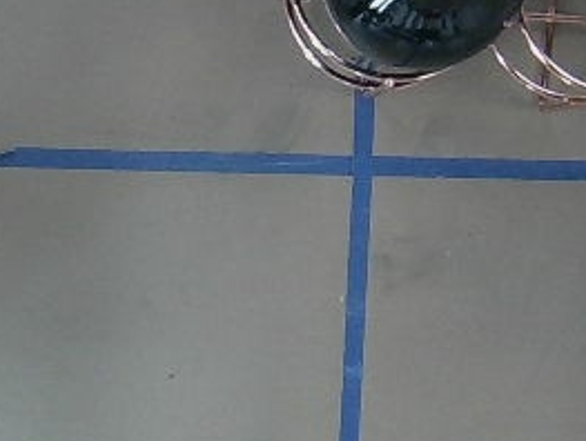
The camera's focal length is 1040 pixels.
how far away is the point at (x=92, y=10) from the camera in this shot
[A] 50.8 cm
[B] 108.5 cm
A
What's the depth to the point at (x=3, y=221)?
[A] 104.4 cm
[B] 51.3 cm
B
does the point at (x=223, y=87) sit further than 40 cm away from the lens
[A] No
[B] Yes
B
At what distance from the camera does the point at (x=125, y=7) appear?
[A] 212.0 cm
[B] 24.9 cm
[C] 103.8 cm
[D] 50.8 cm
D
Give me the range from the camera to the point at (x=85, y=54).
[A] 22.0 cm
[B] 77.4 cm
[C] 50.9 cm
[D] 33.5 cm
C
